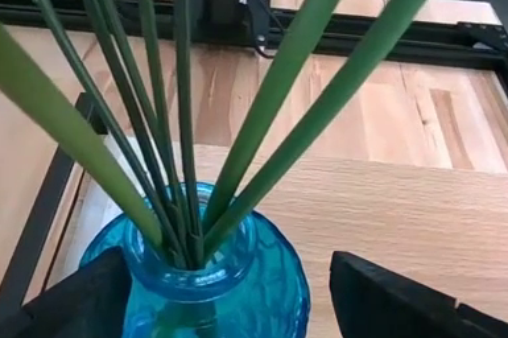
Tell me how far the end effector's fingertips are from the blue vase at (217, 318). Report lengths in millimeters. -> 14 millimeters
